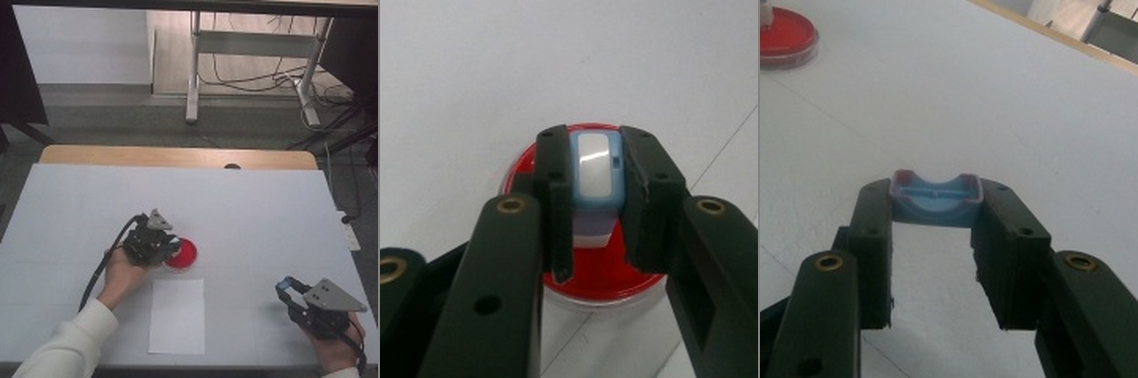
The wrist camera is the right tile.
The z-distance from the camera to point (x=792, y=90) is 0.220 m.
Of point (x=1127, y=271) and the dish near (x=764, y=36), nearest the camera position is point (x=1127, y=271).
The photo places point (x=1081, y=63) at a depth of 0.381 m.
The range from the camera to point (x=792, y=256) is 0.143 m.
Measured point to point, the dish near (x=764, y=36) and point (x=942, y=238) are 0.196 m apart.
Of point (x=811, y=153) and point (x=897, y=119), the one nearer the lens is point (x=811, y=153).
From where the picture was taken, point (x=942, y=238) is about 0.174 m away.
